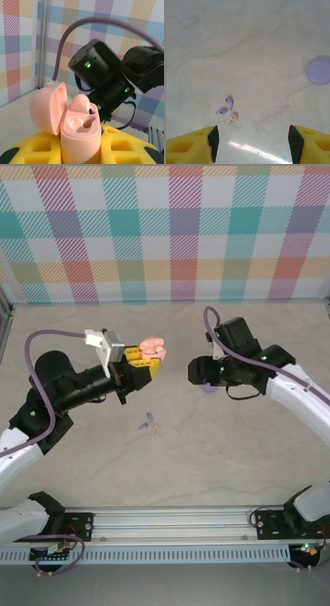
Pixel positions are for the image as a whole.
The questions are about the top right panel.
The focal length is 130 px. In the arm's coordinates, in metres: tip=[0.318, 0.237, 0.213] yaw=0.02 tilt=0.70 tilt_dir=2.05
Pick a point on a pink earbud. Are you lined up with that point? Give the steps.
Pink earbud: at (232, 118)
Spot straight below the gripper: (287, 113)
Error right in the image ≈ -0.126 m
Error up in the image ≈ -0.011 m
Image right, in the arm's axes = (cos(yaw), sin(yaw)) = (cos(0.02), sin(0.02)) = (1.000, 0.020)
Image up, in the arm's axes = (-sin(yaw), cos(yaw)) = (-0.020, 1.000)
Move = error right · image right + error up · image up = -0.126 · (1.000, 0.020) + (-0.011) · (-0.020, 1.000) = (-0.126, -0.014) m
Target = tip + move = (0.318, 0.237) + (-0.126, -0.014) = (0.192, 0.223) m
Distance to move = √((-0.126)² + (-0.014)²) = 0.127 m
Lined up (within 0.02 m)? 0.127 ≥ 0.02, so no
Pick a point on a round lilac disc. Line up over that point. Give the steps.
Round lilac disc: at (320, 71)
Spot straight below the gripper: (287, 113)
Error right in the image ≈ 0.067 m
Error up in the image ≈ 0.078 m
Image right, in the arm's axes = (cos(yaw), sin(yaw)) = (cos(0.02), sin(0.02)) = (1.000, 0.020)
Image up, in the arm's axes = (-sin(yaw), cos(yaw)) = (-0.020, 1.000)
Move = error right · image right + error up · image up = 0.067 · (1.000, 0.020) + 0.078 · (-0.020, 1.000) = (0.065, 0.079) m
Target = tip + move = (0.318, 0.237) + (0.065, 0.079) = (0.383, 0.316) m
Distance to move = √(0.065² + 0.079²) = 0.102 m
Lined up before moving (within 0.02 m)? 0.102 ≥ 0.02, so no
